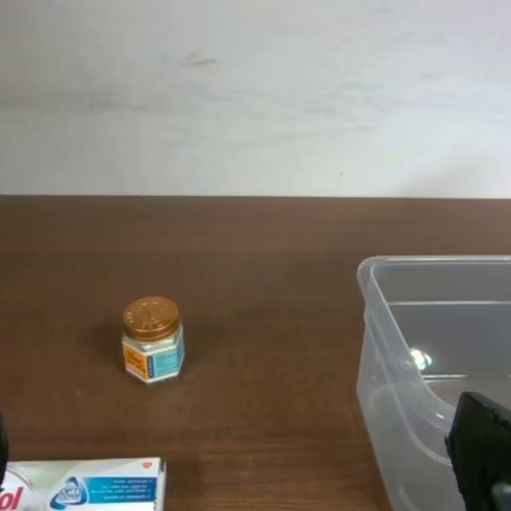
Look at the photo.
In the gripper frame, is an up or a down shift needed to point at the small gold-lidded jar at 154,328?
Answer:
You'd move down.
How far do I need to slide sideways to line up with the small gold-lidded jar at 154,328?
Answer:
Best guess: 5.5 cm to the left.
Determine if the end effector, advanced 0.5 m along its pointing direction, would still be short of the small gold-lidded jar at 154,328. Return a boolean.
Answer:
False
